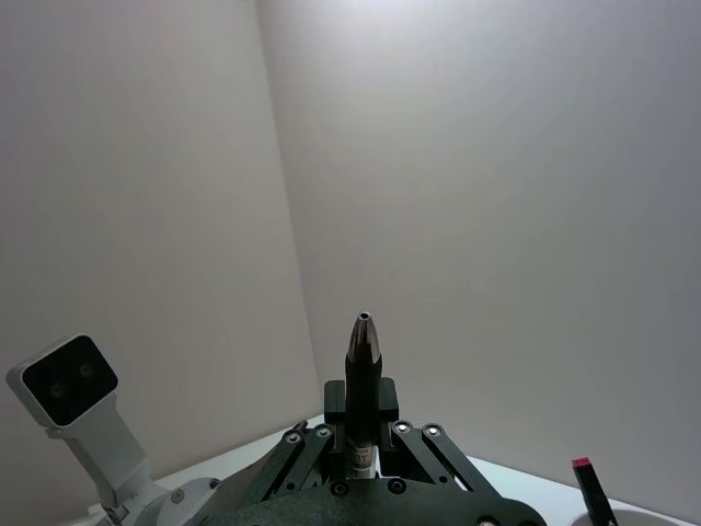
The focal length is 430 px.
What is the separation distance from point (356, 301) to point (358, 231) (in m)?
0.135

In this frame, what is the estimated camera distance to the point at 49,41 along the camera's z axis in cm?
66.6

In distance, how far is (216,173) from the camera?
0.818m

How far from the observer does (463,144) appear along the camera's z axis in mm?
602

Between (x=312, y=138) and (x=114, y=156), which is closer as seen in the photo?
(x=114, y=156)

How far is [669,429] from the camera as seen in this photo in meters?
0.464

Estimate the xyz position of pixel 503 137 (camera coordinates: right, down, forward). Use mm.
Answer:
(202, -164, 557)

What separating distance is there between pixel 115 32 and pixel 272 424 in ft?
2.518

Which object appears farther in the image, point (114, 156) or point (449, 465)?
point (114, 156)

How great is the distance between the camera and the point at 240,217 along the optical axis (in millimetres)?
843

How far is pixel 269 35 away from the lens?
0.906 meters

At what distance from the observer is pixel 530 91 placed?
521 millimetres

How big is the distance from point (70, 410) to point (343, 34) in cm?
70.4

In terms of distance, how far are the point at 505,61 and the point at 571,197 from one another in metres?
0.189

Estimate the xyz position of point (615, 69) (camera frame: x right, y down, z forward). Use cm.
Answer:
(28.3, -20.5, 45.2)

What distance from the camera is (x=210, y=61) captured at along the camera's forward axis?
2.681 feet

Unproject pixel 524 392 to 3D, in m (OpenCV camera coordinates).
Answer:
(0.246, 0.180, 0.598)

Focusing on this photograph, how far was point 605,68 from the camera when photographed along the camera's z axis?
18.05 inches

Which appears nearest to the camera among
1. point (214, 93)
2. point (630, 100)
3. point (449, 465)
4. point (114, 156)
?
point (449, 465)

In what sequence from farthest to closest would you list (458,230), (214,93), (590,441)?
(214,93), (458,230), (590,441)

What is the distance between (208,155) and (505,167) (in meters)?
0.535

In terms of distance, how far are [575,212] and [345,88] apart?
0.444 metres

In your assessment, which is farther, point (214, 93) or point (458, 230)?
point (214, 93)
